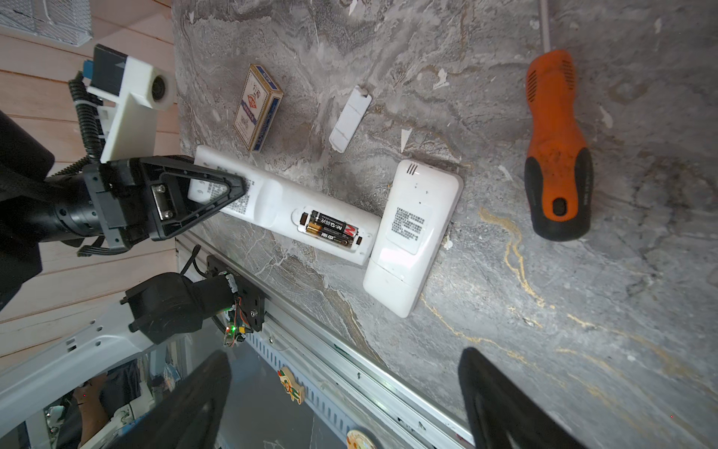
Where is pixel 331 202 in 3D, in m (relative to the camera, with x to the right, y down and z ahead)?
(-0.011, -0.016, 0.235)

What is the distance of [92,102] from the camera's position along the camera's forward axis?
8.06 inches

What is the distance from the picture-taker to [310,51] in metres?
0.280

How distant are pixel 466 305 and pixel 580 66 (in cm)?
16.7

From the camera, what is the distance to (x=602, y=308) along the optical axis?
0.155m

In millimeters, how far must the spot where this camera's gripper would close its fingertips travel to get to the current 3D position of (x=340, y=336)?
232

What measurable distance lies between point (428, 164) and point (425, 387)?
0.647 feet

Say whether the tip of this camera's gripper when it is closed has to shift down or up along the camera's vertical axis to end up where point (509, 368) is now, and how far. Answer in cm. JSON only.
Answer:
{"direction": "down", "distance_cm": 5.6}

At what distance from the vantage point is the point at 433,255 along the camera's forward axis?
20.7cm

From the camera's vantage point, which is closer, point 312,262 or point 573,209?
point 573,209

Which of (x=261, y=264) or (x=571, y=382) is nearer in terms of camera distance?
(x=571, y=382)

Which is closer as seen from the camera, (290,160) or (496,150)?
(496,150)

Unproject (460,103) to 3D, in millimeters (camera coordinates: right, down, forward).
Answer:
(90, -83, 190)

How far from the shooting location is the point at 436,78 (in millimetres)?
199

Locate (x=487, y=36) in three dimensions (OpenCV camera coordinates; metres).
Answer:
(0.101, -0.121, 0.175)

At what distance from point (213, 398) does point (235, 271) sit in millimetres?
421

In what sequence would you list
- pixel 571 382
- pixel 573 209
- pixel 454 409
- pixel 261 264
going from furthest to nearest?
pixel 261 264, pixel 454 409, pixel 571 382, pixel 573 209

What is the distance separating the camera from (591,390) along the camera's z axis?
0.163 m

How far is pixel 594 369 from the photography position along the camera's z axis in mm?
161

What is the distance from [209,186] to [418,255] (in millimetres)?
193

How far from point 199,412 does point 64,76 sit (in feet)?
2.270

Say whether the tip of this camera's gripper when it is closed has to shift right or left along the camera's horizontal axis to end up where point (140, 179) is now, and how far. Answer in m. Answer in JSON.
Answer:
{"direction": "left", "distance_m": 0.161}

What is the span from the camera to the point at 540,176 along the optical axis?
145 mm

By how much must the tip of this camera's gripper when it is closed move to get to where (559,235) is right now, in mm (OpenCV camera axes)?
(126, -42, 49)

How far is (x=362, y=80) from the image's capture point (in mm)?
242

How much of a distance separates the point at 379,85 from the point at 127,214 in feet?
0.767

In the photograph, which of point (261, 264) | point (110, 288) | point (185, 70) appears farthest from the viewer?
point (110, 288)
